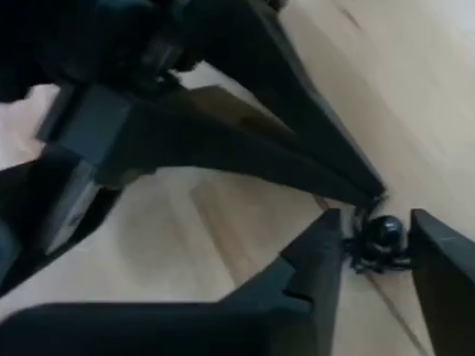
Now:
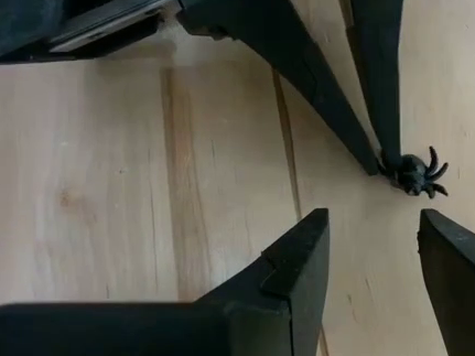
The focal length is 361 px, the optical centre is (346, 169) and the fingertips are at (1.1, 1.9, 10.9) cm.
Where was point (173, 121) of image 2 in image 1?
[218, 235]
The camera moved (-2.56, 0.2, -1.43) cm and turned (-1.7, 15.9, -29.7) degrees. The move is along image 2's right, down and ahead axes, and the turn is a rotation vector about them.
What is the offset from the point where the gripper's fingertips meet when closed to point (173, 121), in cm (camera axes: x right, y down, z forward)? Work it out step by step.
Match in image 1: (218, 235)
Lens distortion: small
Corrected for the turn = (218, 235) rotated by (1.7, -15.9, 29.7) degrees = (77, 122)
Parallax in x = 77 − 173 = -96 px
Pixels from centre = 77 − 346 = -269 px
Depth = (focal length × move right − pixels from centre × move ahead) ÷ parallax = (361 × (-2.56) − (-269) × (-1.43)) ÷ (-96) = (-924.16 − 384.67) ÷ (-96) = -1308.83 ÷ (-96) = 13.6 cm
Right of the camera = (x − centre x) × depth ÷ focal length = (173 − 346) × 13.6 ÷ 361 = -6.5 cm
Down from the camera = (y − centre y) × depth ÷ focal length = (121 − 169) × 13.6 ÷ 361 = -1.8 cm
Offset = (right, down, depth) − fingertips = (-6.5, -1.8, 13.6) − (1.1, 1.9, 10.9) = (-7.6, -3.7, 2.7) cm
Is that point where the fingertips would close? no
